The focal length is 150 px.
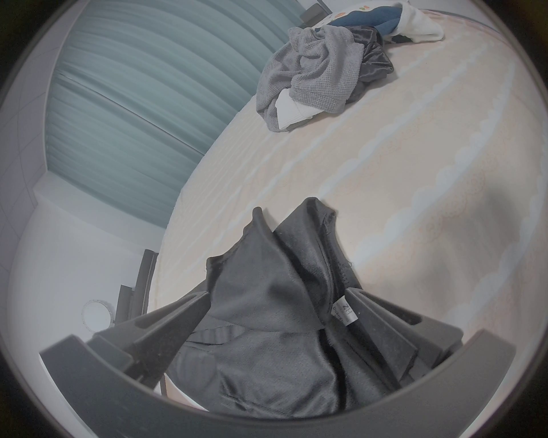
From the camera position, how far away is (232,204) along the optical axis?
29.2cm

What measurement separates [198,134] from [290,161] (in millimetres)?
1533

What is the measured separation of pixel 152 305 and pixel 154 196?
5.536 feet

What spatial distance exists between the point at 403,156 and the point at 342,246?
98mm

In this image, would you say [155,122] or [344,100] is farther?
[155,122]

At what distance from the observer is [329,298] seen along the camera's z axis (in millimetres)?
91

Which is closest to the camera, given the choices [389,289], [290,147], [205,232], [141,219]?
[389,289]

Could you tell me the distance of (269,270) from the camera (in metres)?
0.14

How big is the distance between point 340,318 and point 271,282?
0.208 ft

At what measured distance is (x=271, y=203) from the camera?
203 mm

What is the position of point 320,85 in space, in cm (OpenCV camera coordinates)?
(6.1, -17.4, 14.7)

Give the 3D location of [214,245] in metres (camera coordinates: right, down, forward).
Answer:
(-0.118, 0.051, 0.279)

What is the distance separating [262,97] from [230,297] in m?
0.38

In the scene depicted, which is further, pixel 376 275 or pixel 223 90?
pixel 223 90

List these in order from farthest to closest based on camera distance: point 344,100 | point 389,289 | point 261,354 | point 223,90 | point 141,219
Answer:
point 141,219, point 223,90, point 344,100, point 261,354, point 389,289

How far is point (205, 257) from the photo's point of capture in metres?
0.29

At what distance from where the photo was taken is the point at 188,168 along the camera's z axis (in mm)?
1529

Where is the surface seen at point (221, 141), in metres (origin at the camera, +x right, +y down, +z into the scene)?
(-0.325, -0.480, 0.819)

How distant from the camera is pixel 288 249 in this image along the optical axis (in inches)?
5.20

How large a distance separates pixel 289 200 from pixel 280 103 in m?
0.19

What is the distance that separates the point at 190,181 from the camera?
41.98 inches

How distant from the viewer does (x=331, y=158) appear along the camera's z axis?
0.16m

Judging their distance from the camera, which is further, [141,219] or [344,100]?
[141,219]
